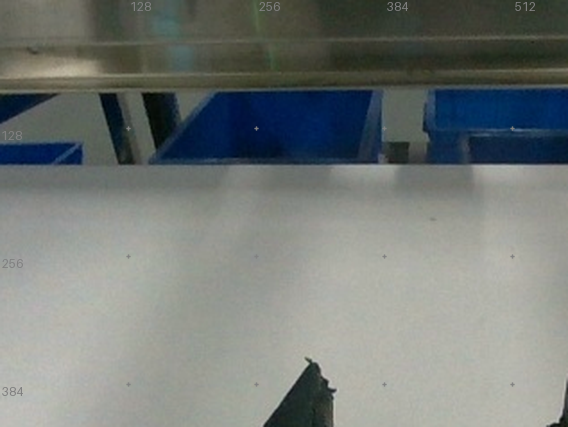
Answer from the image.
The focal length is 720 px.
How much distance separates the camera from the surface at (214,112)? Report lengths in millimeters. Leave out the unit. 1422
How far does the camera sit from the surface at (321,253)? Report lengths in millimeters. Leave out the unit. 461
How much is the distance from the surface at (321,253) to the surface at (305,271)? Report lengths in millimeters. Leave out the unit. 20
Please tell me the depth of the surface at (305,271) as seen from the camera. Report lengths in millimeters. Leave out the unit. 448
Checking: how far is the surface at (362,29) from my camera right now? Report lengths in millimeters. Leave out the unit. 438
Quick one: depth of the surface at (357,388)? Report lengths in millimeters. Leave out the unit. 368
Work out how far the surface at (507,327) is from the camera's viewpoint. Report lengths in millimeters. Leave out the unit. 388
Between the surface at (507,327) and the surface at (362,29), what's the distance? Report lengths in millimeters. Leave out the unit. 198
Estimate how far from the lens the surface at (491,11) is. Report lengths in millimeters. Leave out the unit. 420
